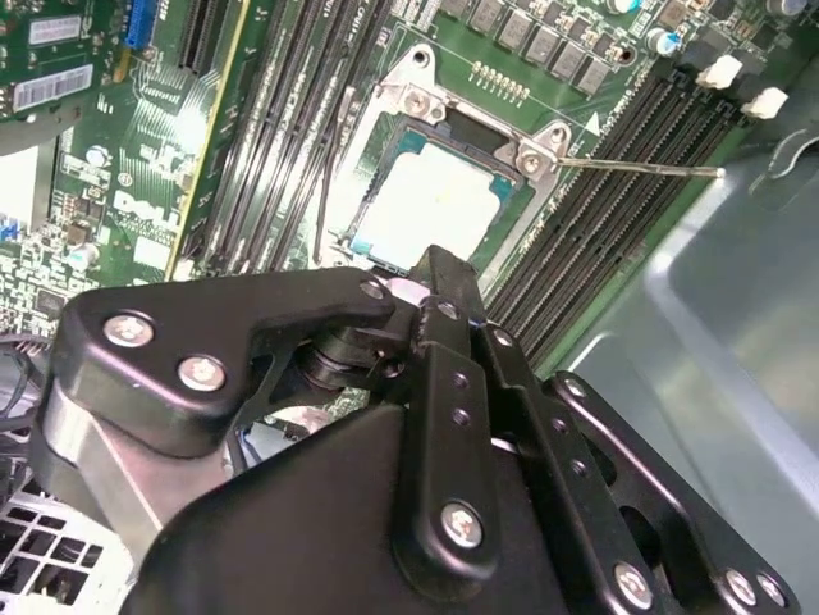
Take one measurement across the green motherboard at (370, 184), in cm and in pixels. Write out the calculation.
Physical size ≈ 25.6 cm
Edges: (50, 184), (705, 184)
Size in pixels = 705 - 50 = 655 px
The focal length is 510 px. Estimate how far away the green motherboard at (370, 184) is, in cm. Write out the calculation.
Depth = focal length × physical size / size in pixels = 510 × 25.6 / 655 = 19.9 cm
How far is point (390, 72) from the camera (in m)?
0.175
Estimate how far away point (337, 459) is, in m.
0.071
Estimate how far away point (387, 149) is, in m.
0.187
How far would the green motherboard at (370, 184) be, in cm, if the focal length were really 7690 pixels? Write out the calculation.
Depth = focal length × physical size / size in pixels = 7690 × 25.6 / 655 = 300.6 cm
